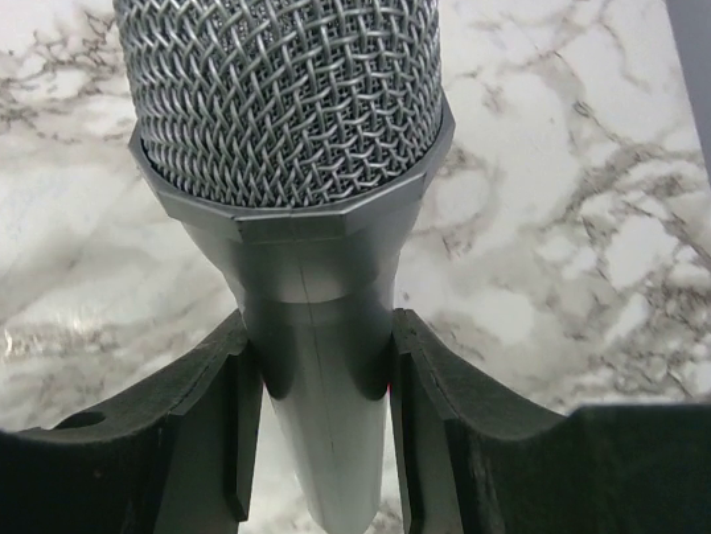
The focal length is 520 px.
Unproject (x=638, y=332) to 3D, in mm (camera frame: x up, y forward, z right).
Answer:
(-41, 325, 177)

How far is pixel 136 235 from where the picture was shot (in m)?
0.242

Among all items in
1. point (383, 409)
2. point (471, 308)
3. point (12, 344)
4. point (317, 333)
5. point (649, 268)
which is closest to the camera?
point (317, 333)

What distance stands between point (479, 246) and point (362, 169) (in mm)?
227

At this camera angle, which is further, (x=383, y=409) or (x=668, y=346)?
(x=668, y=346)

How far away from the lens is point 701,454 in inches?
1.29

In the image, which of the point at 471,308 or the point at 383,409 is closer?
the point at 383,409

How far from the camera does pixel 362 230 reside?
0.080 metres

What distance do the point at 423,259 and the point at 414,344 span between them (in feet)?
0.576

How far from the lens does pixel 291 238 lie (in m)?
0.078

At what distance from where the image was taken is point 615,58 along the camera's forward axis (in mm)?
320

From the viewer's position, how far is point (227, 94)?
7.0 cm

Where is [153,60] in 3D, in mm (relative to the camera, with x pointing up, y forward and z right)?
(29, 71, -28)

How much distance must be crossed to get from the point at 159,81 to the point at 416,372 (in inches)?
2.52

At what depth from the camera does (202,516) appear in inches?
3.10

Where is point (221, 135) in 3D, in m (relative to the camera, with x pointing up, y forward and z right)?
(0.019, 0.073, -0.019)

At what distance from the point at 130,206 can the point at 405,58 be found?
0.661ft

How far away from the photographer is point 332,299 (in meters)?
0.095

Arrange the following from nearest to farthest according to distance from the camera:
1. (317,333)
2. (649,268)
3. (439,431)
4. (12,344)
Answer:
(439,431)
(317,333)
(12,344)
(649,268)

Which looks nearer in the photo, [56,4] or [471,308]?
[56,4]

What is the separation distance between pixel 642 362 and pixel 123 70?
33.8 centimetres

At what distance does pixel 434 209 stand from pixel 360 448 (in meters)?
0.171

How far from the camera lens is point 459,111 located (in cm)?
28.9
